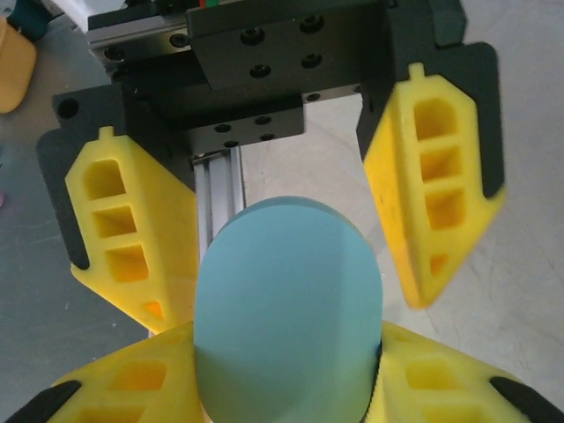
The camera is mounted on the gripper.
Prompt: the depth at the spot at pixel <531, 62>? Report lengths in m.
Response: 0.310 m.

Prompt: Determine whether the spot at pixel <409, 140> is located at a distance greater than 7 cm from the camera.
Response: Yes.

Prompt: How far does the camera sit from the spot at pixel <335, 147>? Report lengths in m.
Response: 0.361 m.

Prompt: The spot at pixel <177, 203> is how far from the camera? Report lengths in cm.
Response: 12.0 cm.

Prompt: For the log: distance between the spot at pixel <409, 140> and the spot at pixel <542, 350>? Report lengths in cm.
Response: 26.5 cm.

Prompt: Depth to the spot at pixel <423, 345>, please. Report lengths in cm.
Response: 7.3 cm.

